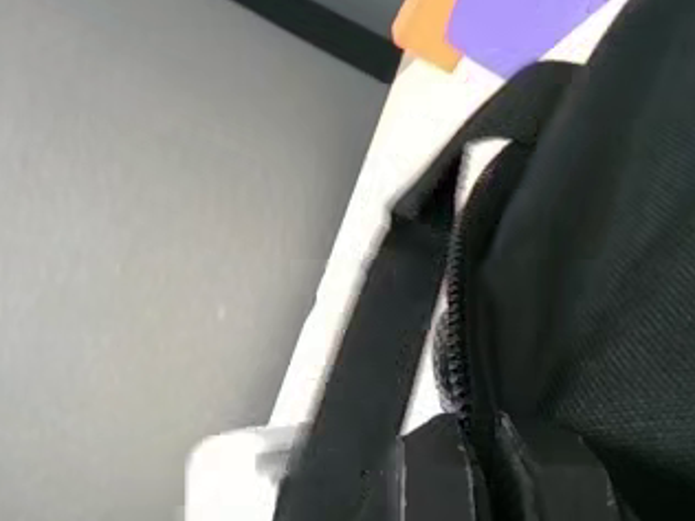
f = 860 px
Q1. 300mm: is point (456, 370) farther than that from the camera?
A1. nope

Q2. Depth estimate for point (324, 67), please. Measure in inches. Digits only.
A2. 35.1

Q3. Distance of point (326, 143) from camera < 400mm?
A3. nope

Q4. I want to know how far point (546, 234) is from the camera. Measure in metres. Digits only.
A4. 0.127

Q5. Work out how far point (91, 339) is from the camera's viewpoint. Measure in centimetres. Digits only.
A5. 71.1

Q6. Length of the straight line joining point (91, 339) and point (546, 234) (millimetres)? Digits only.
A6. 634

